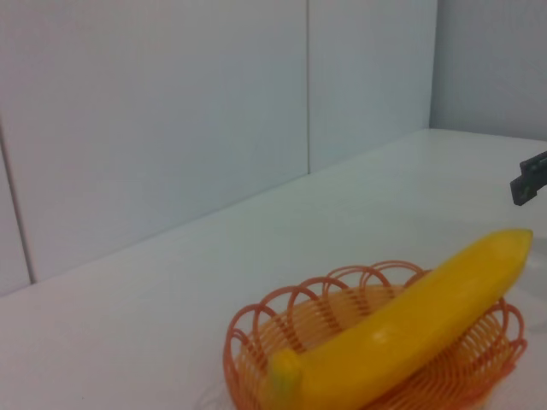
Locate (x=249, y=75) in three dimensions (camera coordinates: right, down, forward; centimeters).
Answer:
(-2.0, -14.0, 55.5)

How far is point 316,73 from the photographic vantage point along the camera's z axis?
2.113ft

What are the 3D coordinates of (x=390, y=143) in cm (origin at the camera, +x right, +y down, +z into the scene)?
(19.5, -10.1, 83.2)

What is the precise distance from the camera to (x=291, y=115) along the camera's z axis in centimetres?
62.5

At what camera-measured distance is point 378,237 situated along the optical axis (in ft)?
1.644

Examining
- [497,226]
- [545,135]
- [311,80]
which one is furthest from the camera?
[545,135]

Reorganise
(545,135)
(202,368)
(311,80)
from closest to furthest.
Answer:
1. (202,368)
2. (311,80)
3. (545,135)

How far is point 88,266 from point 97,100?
145 mm

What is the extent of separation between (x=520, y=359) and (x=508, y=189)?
0.339 meters

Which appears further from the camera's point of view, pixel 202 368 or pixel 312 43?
pixel 312 43

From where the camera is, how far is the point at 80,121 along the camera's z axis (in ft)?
1.391

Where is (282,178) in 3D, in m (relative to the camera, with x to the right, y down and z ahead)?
(0.018, -0.035, 0.640)

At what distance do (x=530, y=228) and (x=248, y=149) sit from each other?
11.72 inches

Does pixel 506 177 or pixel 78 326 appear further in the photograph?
pixel 506 177

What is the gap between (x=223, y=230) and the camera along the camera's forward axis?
1.740 feet

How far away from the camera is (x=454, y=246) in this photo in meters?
0.480

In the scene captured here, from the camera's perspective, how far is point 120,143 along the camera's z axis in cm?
45.6

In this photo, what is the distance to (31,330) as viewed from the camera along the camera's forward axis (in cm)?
37.7

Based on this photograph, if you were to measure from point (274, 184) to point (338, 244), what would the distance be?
0.547ft

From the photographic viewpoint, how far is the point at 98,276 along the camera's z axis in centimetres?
44.8

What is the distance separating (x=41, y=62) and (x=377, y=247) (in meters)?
0.320

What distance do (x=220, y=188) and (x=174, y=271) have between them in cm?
13.7

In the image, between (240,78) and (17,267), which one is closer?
(17,267)
